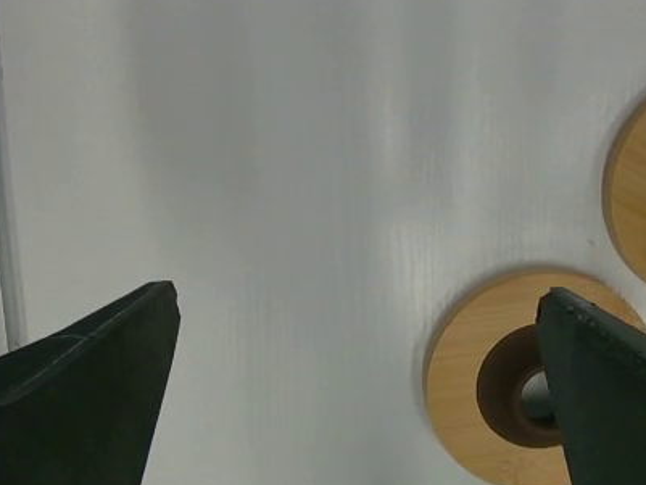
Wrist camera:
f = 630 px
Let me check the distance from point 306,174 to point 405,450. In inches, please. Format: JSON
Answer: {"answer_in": 6.2}
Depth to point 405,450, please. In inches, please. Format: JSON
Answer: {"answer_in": 13.4}
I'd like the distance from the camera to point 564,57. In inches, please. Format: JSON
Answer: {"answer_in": 11.5}
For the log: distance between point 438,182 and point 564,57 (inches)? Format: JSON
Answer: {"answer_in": 3.3}
